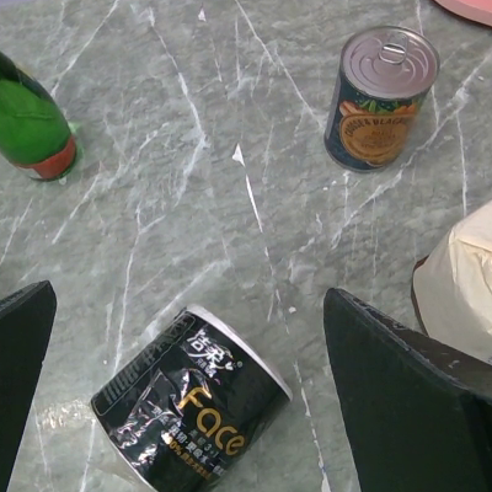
the tin can at (389, 65) span across (inches): 2.6
length estimate for the tin can at (389, 65) (inches): 4.9
